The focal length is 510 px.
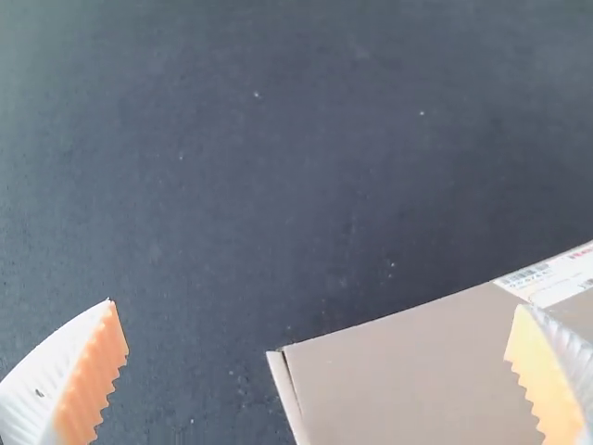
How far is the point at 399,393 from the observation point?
7.34 inches

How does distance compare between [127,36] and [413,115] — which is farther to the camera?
[127,36]

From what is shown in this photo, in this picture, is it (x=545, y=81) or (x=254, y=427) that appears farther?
(x=545, y=81)

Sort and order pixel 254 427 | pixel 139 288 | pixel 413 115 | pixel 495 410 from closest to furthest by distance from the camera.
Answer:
1. pixel 495 410
2. pixel 254 427
3. pixel 139 288
4. pixel 413 115

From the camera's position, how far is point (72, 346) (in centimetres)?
10.4

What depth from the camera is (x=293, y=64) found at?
0.38 meters

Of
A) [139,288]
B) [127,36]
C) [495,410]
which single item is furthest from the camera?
[127,36]

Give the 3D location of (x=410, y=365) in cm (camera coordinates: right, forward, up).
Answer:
(3.6, 19.1, -5.2)

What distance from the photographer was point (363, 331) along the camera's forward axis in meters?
0.20

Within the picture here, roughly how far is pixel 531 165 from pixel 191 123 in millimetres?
248

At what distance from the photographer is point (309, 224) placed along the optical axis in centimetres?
32.0

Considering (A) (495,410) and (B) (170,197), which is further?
(B) (170,197)

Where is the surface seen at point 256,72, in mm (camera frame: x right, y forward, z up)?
(-49, 376, 123)

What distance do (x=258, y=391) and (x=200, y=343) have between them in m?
0.04

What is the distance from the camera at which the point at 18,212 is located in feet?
1.08

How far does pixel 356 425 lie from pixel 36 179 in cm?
30.5

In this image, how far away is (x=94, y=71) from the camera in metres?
0.39

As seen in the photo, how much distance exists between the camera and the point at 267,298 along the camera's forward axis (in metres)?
0.30

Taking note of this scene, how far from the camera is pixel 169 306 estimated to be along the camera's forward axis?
29.8 cm

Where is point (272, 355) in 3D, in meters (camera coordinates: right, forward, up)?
(-0.018, 0.197, -0.049)

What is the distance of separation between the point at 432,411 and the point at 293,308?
13.1 cm

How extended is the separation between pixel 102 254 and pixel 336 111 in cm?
19.2

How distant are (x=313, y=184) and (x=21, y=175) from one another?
23.6cm
